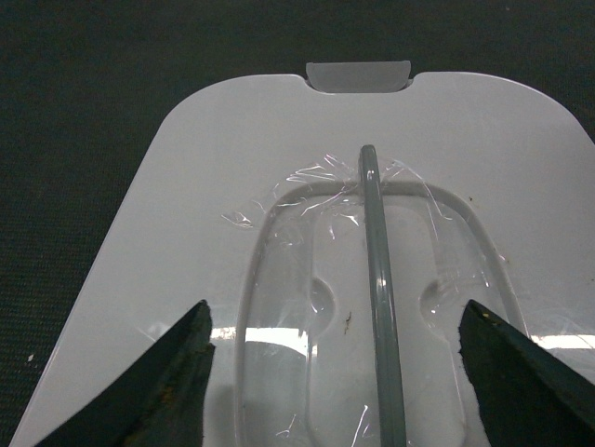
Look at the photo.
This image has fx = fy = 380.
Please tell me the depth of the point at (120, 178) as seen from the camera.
8.2 in
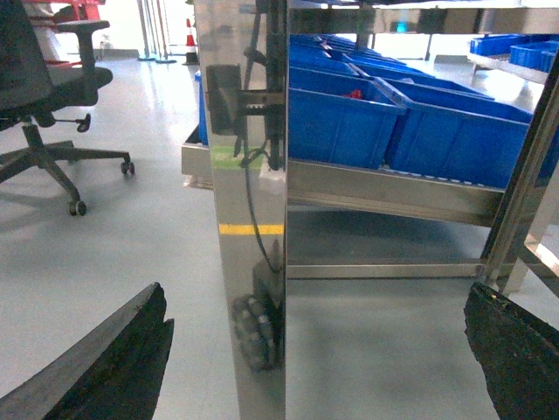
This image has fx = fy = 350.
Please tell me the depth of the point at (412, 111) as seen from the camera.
31.7 in
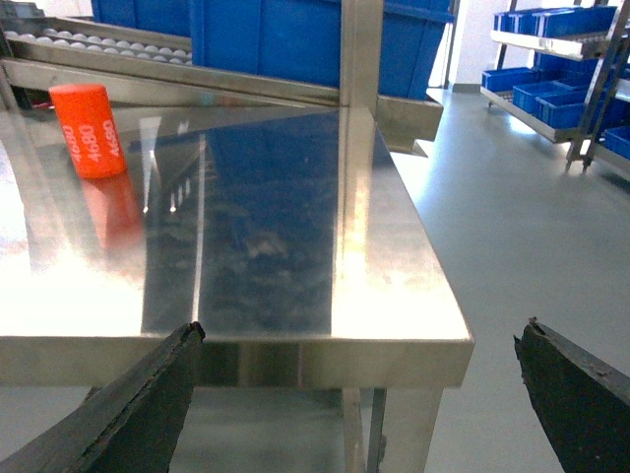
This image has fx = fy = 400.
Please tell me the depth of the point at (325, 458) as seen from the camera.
38.4 in
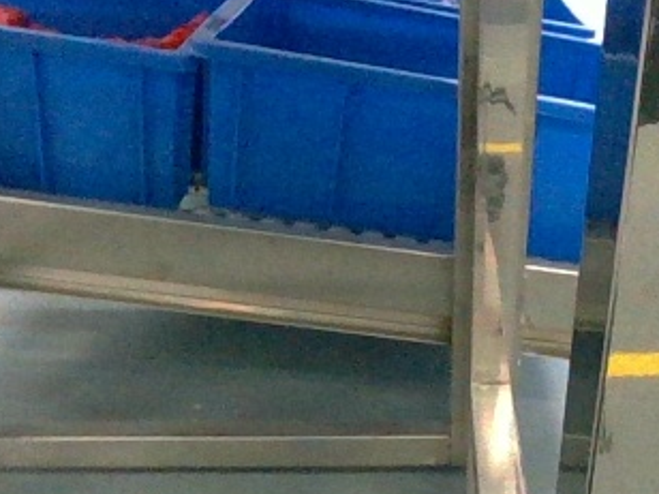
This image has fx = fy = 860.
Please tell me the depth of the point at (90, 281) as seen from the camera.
36.0 in
